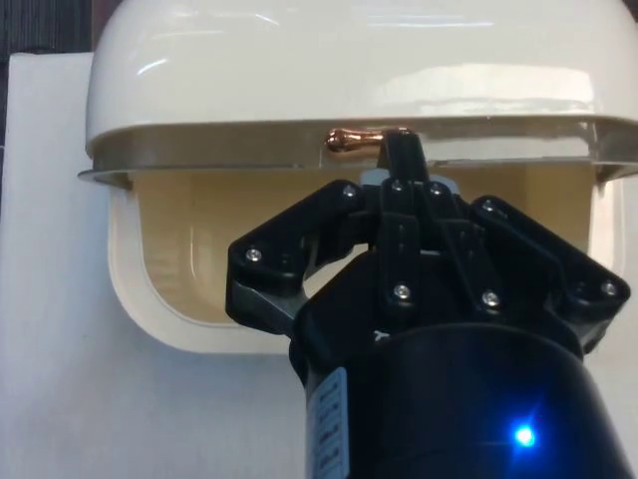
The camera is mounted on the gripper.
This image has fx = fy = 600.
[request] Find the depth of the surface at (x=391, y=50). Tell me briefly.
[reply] Roughly 29.3 cm from the viewpoint.
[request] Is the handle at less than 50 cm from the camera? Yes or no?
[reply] yes
